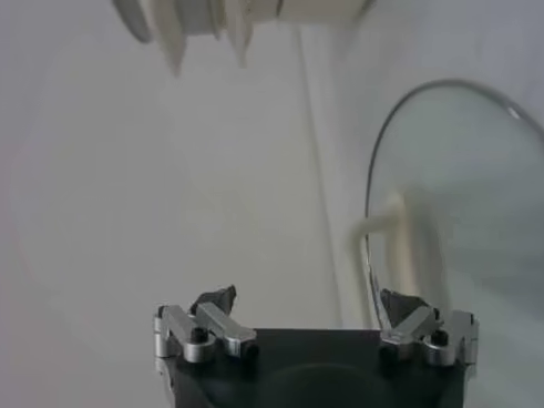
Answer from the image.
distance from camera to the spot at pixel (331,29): 46.1 centimetres
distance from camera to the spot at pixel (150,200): 59.8 centimetres
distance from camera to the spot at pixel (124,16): 29.9 centimetres
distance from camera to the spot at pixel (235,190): 61.5 centimetres
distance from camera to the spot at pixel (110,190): 59.2 centimetres
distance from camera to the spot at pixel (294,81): 64.6 centimetres
